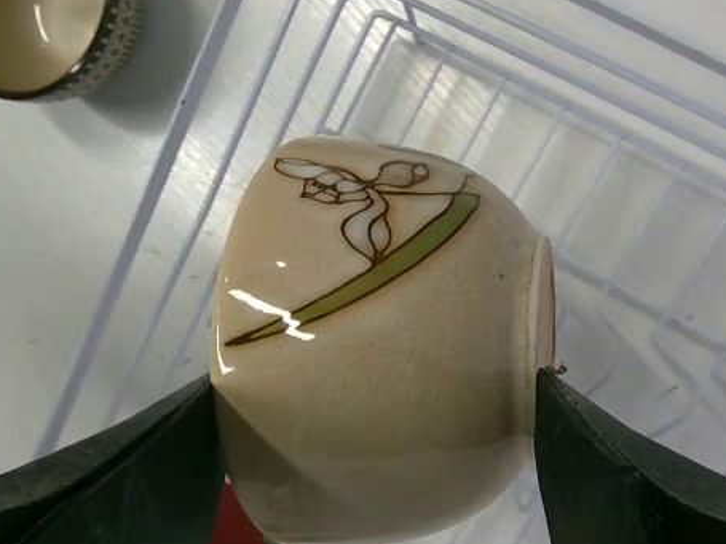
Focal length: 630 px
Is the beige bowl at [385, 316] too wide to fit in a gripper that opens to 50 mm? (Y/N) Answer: Y
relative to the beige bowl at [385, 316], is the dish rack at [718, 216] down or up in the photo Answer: up
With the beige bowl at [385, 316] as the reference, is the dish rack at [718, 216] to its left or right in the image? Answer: right
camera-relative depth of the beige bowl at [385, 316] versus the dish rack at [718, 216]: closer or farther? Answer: closer
